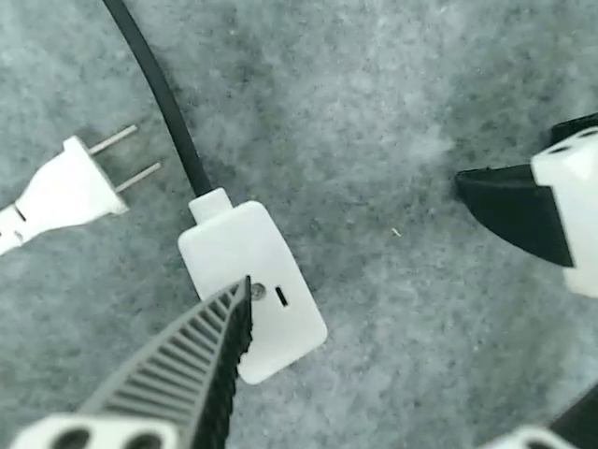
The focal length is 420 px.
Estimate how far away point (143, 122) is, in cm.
13.2
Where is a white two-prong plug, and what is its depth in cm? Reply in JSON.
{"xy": [69, 192], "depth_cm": 11.8}
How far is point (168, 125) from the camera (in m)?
0.134
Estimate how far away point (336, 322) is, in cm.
15.3
